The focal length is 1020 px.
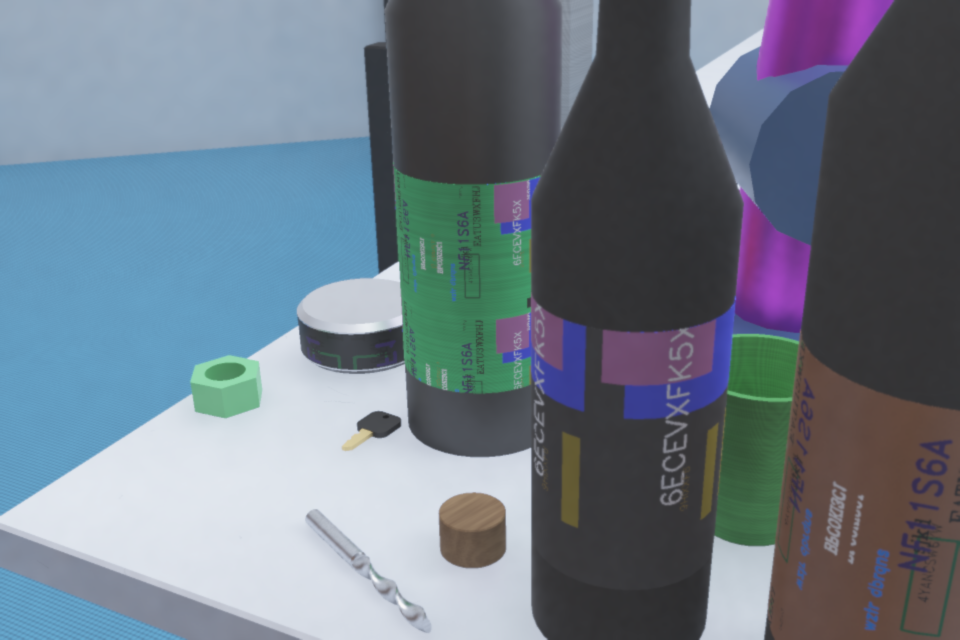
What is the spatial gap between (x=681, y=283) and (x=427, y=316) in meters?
0.214

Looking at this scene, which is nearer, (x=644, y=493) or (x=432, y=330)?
(x=644, y=493)

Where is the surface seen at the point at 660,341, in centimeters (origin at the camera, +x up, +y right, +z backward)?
(-0.7, 6.2, -35.2)

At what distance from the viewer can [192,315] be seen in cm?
244.6

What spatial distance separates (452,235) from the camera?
50.9 cm

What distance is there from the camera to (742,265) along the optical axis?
626 millimetres

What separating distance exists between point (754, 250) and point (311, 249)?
7.636 ft

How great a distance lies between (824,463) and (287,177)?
3.317 metres

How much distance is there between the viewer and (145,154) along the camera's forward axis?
3823 millimetres

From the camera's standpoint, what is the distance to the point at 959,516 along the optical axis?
0.985 feet

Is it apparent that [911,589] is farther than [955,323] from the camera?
Yes

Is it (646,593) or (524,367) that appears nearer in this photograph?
(646,593)

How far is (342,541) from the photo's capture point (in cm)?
47.9

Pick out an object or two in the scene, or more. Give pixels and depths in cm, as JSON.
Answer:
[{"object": "cylinder", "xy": [472, 530], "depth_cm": 46.4}]

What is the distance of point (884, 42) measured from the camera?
28.3cm

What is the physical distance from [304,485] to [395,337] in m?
0.139

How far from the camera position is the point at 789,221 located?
1.867 ft

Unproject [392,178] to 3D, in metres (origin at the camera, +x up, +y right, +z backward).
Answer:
(0.264, -0.163, -1.905)
